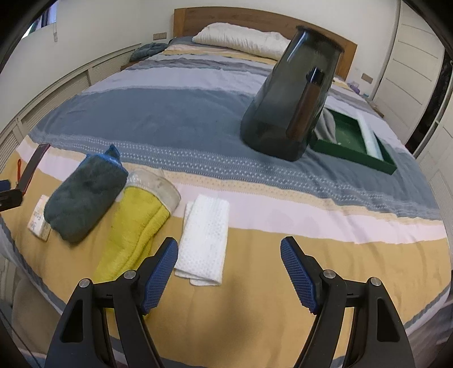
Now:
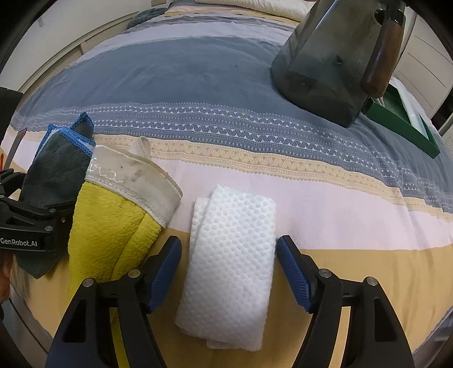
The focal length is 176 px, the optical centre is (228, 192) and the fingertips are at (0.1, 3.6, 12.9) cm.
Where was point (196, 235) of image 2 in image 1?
[187, 219]
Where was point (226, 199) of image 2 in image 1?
[203, 201]
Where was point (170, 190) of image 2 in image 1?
[175, 194]
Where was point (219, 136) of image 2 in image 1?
[202, 170]
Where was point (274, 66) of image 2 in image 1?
[244, 119]
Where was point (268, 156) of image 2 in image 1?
[229, 181]
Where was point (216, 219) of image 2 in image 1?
[197, 211]
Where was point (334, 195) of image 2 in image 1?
[268, 201]
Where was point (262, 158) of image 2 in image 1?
[225, 182]
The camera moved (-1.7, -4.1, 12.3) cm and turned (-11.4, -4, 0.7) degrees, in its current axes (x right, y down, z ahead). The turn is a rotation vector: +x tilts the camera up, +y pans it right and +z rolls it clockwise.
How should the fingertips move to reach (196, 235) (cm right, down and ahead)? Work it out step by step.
In image 1: (187, 219)
Lens distortion: small
Corrected for the turn = (187, 219) rotated by (11.4, 4, -0.7) degrees = (200, 184)
Disparity in y = 184 - 235 = -51 px
Pixels from centre = 184 - 192 = -8 px
Depth = (focal length * move down - pixels from centre * move ahead) / disparity = (176 * (-4.1) - (-8) * 12.3) / (-51) = (-721.6 - (-98.4)) / (-51) = -623.2 / (-51) = 12.2 cm
Right of the camera = (x - centre x) * depth / focal length = (196 - 228) * 12.2 / 176 = -2.2 cm
Down from the camera = (y - centre y) * depth / focal length = (235 - 192) * 12.2 / 176 = 3.0 cm
From the fingertips = (right, down, depth) - fingertips = (-2.2, 3.0, 12.2) - (0.1, 3.6, 12.9) = (-2.3, -0.6, -0.7) cm
Is that point where the fingertips would close? maybe
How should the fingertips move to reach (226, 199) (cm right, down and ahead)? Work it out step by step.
In image 1: (203, 201)
Lens distortion: small
Corrected for the turn = (203, 201) rotated by (11.4, 4, -0.7) degrees = (215, 166)
Disparity in y = 166 - 199 = -33 px
Pixels from centre = 166 - 192 = -26 px
Depth = (focal length * move down - pixels from centre * move ahead) / disparity = (176 * (-4.1) - (-26) * 12.3) / (-33) = (-721.6 - (-319.8)) / (-33) = -401.8 / (-33) = 12.2 cm
Right of the camera = (x - centre x) * depth / focal length = (226 - 228) * 12.2 / 176 = -0.1 cm
Down from the camera = (y - centre y) * depth / focal length = (199 - 192) * 12.2 / 176 = 0.5 cm
From the fingertips = (right, down, depth) - fingertips = (-0.1, 0.5, 12.2) - (0.1, 3.6, 12.9) = (-0.2, -3.1, -0.7) cm
Is that point where the fingertips would close? no
